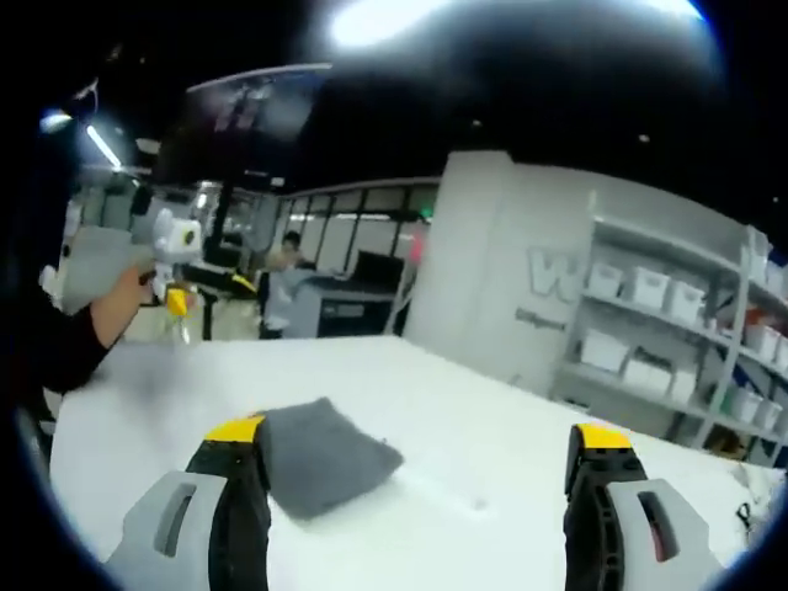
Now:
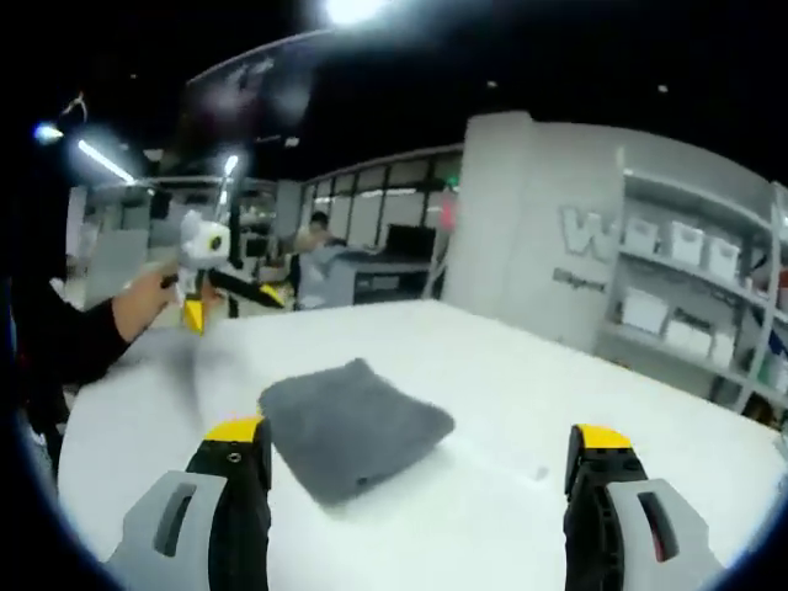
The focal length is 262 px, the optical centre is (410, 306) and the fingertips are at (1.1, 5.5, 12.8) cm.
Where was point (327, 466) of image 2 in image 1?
[298, 489]
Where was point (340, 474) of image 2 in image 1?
[308, 496]
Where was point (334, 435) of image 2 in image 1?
[302, 464]
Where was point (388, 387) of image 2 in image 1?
[349, 424]
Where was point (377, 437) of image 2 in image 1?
[339, 468]
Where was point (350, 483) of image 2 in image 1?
[316, 505]
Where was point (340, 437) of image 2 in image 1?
[308, 467]
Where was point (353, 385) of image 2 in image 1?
[319, 421]
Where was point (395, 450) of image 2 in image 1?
[354, 479]
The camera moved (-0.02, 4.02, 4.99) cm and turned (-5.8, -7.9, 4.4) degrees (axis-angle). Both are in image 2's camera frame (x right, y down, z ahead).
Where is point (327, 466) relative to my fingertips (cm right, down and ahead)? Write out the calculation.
Match in image 1: (298, 489)
Lens distortion: too large to triangulate
Depth by eye ~ 20.7 cm
Right of the camera ~ -7.9 cm
Down from the camera ~ 15.4 cm
From the fingertips = (right, down, depth) - fingertips = (-7.9, 15.4, 20.7) - (1.1, 5.5, 12.8) = (-9.0, 9.9, 7.9) cm
Would closing now pinch that exact spot? no
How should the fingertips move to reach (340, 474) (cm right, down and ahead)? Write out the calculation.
Match in image 1: (308, 496)
Lens distortion: too large to triangulate
Depth by eye ~ 20.4 cm
Right of the camera ~ -6.6 cm
Down from the camera ~ 16.0 cm
From the fingertips = (right, down, depth) - fingertips = (-6.6, 16.0, 20.4) - (1.1, 5.5, 12.8) = (-7.7, 10.5, 7.6) cm
Would closing now pinch that exact spot? no
